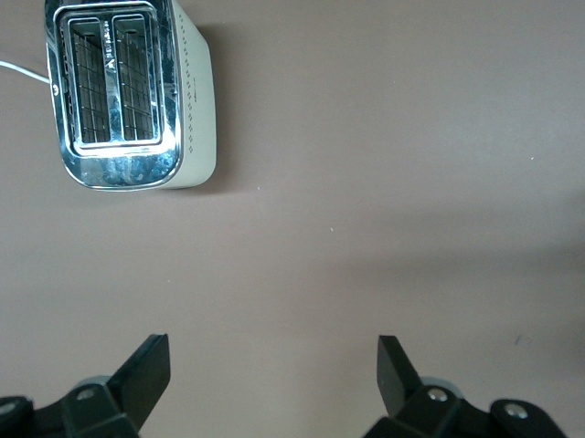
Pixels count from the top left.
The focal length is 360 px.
finger alignment to the toaster at (131,78) (centimetres; positive means right and up): -19.4, 21.8
forward distance from the jaw tips along the gripper's pointing direction to the toaster at (131,78) (centimetres): 29.2
